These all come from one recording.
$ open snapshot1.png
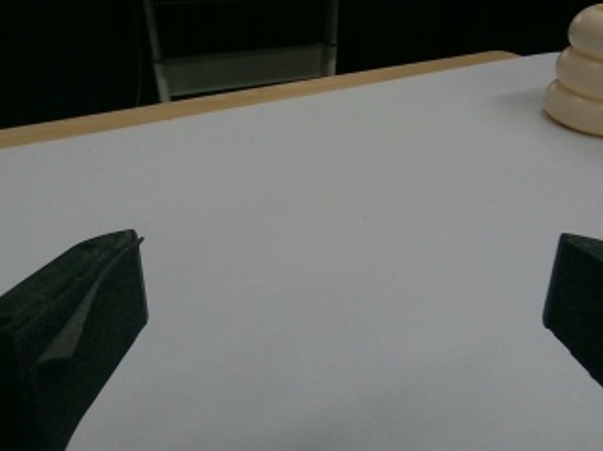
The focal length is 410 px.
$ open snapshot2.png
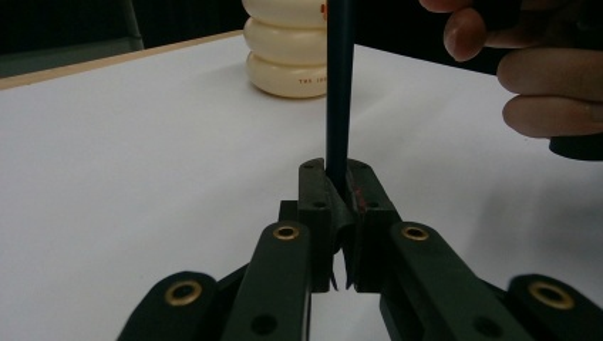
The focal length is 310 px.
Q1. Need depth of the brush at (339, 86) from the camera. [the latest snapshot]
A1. 0.08 m

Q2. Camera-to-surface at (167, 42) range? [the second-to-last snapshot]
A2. 1.54 m

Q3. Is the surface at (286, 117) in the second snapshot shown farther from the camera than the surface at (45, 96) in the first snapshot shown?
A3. no

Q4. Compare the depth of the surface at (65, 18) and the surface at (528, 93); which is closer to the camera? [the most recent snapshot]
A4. the surface at (528, 93)

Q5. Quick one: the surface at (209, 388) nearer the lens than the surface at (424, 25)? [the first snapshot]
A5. yes

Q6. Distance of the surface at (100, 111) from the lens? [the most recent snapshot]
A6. 0.27 m

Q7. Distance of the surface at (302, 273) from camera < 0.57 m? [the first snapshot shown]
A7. yes

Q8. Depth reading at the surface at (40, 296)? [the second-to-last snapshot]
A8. 0.06 m

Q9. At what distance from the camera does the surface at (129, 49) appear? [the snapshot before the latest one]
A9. 1.59 m

